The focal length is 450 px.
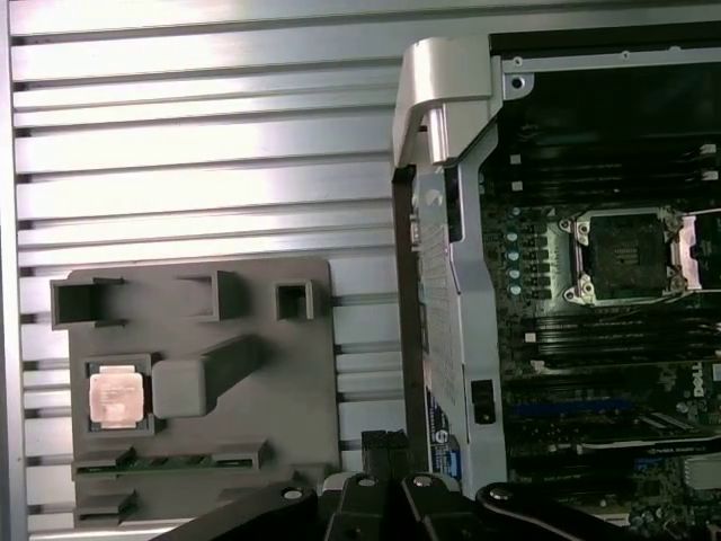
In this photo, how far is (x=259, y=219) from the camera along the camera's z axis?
375 mm

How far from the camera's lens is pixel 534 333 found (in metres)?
0.331

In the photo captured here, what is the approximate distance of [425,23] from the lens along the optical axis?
0.378m

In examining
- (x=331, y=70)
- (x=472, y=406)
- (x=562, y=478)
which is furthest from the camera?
(x=331, y=70)

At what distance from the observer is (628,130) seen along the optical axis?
0.332 m

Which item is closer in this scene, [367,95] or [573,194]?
[573,194]

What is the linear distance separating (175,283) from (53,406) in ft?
0.486

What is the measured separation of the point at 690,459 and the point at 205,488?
380mm

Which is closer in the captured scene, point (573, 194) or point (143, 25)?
point (573, 194)

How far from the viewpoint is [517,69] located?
0.205 m

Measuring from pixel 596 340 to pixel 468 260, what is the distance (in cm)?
19.7

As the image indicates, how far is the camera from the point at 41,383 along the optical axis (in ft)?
1.224

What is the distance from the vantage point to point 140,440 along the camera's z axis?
363 millimetres

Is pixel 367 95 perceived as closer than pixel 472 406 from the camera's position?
No

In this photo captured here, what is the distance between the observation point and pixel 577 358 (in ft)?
1.136

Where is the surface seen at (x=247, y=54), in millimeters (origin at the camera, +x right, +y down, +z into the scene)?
(-95, -188, 378)

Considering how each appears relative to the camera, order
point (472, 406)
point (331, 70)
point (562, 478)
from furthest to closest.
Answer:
point (331, 70)
point (562, 478)
point (472, 406)

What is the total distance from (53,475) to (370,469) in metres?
0.368

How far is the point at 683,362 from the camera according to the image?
13.63 inches

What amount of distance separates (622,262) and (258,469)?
0.324m

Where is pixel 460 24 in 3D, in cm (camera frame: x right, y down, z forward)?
(8.7, -21.4, 37.8)

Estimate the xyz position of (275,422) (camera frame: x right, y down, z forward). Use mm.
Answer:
(-67, 120, 364)

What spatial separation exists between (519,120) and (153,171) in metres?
0.293
